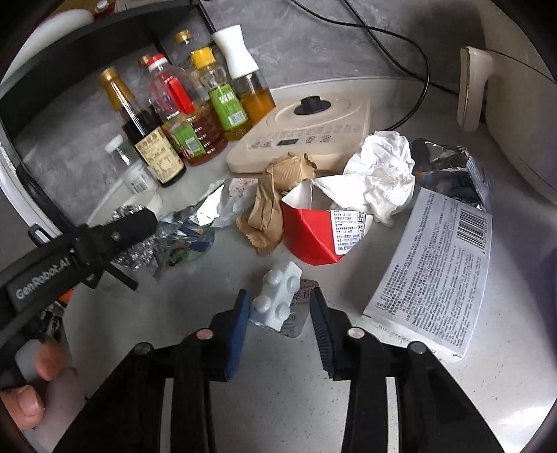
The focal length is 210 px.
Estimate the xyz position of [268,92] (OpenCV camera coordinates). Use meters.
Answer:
(-0.018, -0.262, 0.318)

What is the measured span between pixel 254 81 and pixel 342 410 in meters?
0.426

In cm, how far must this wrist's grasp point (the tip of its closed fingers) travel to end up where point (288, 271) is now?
1.7

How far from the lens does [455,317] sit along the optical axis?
75mm

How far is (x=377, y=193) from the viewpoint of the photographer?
0.456 ft

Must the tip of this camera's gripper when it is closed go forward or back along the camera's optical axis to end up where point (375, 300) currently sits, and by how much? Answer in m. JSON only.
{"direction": "back", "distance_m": 0.030}

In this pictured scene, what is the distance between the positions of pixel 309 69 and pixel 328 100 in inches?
3.60

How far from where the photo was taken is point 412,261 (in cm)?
10.3

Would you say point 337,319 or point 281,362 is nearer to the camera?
point 337,319

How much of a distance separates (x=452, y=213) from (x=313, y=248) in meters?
0.101

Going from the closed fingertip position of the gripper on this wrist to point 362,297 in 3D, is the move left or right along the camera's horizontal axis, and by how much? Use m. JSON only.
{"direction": "right", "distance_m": 0.052}

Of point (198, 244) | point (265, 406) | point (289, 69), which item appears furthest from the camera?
point (289, 69)

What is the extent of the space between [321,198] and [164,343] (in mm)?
172

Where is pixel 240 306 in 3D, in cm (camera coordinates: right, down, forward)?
(-1.8, 3.2, 9.8)

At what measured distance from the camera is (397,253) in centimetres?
11.0

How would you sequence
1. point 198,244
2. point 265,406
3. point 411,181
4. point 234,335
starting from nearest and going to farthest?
point 234,335 < point 265,406 < point 411,181 < point 198,244

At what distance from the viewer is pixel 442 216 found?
4.33 inches

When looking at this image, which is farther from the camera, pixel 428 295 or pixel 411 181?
pixel 411 181

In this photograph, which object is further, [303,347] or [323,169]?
[323,169]

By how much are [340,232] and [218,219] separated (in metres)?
0.113

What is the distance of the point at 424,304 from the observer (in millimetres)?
86

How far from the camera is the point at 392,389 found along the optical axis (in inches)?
3.32

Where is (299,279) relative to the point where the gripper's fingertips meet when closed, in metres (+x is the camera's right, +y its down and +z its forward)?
(0.012, -0.010, 0.007)

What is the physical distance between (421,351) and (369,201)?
0.113 meters

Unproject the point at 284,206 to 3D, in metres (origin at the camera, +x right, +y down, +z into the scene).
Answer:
(0.004, -0.021, 0.134)

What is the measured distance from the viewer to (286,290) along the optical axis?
0.125 meters

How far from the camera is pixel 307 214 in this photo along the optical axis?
0.127m
